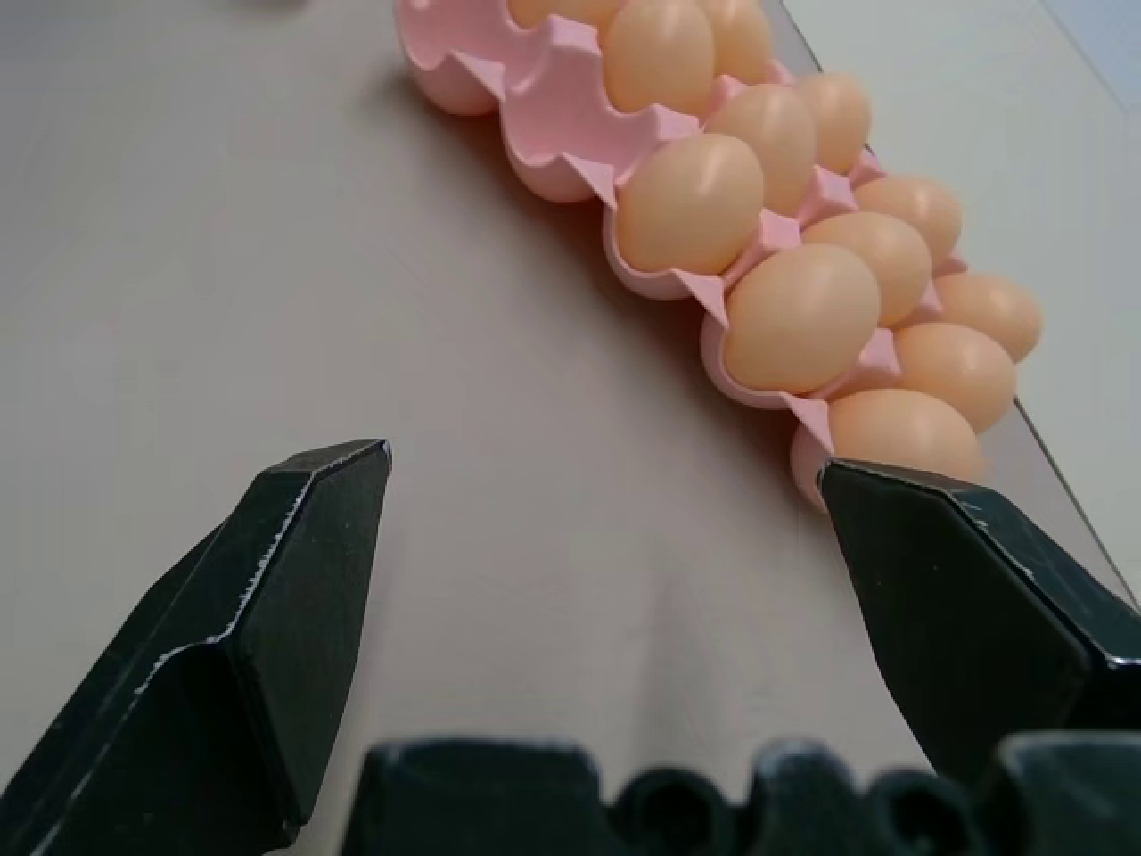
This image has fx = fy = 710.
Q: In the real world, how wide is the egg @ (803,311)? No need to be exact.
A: 4cm
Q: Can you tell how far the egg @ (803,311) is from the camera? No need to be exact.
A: 19cm
